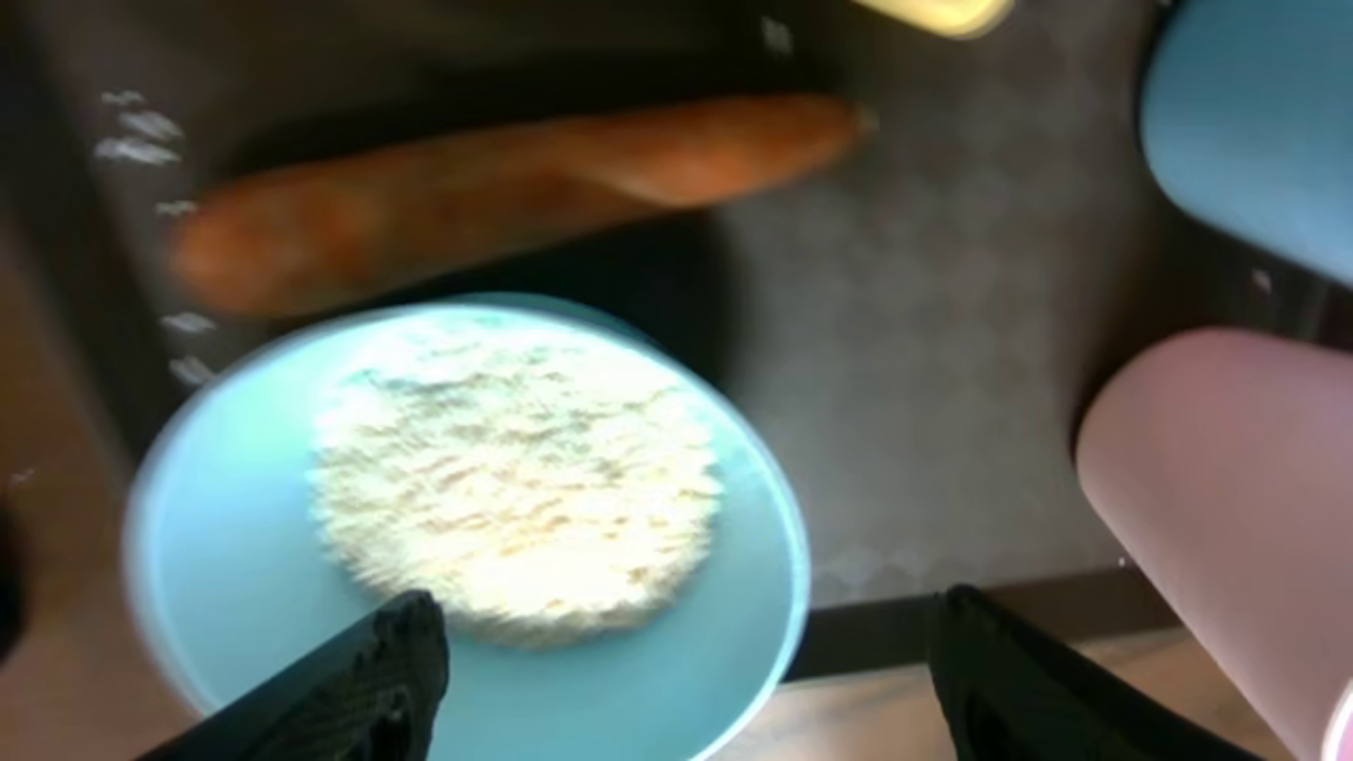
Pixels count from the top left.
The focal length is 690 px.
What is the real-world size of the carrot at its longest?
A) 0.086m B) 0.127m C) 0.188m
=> B
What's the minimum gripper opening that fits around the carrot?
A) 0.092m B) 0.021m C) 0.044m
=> B
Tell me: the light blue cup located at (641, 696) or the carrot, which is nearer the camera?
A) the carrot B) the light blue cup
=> A
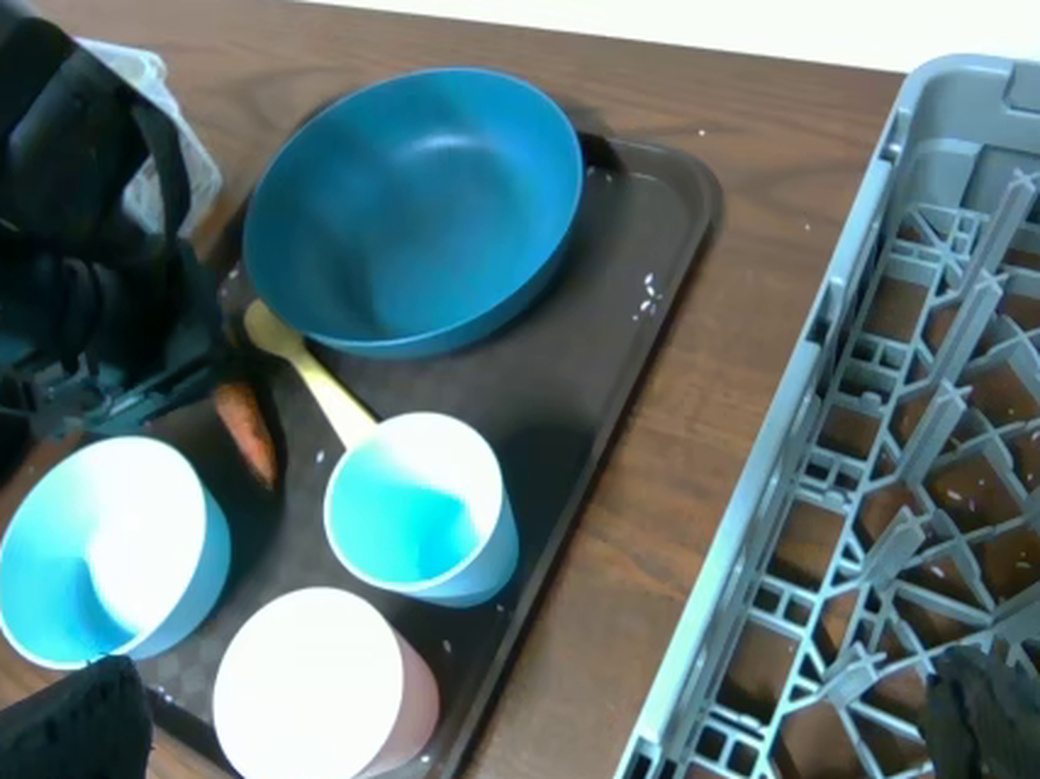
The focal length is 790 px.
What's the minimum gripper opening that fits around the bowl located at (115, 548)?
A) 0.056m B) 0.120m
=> B
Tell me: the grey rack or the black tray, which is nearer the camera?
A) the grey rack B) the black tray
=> A
